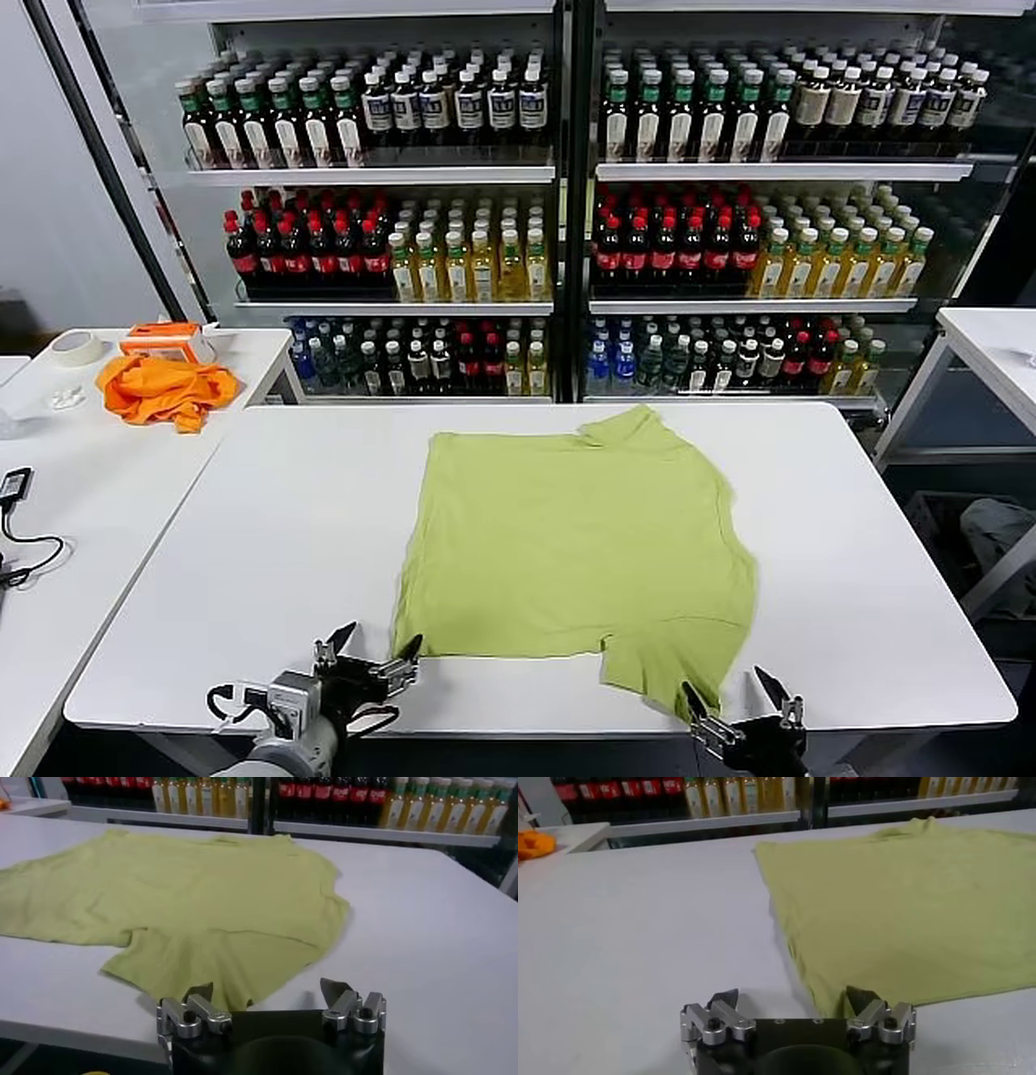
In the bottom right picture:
Input: What is the distance between the camera and the spot at 625,1031? Roughly is fine. Don't use digits.
Output: Twenty-two centimetres
Input: More than 80 centimetres between the camera and the T-shirt seen at 907,898? Write 1 for yes and 0 for no.
Output: 0
Input: Given 43 centimetres, is the spot at 646,1037 nearer the camera than that? Write 1 for yes and 0 for no.
Output: 1
Input: Looking at this photo, what's the depth of the spot at 588,968? Roughly is fine. Don't use digits.
Output: Twenty-eight centimetres
Input: So how far away from us is the spot at 800,808 in this picture? Roughly is fine. Don't use digits.
Output: One hundred six centimetres
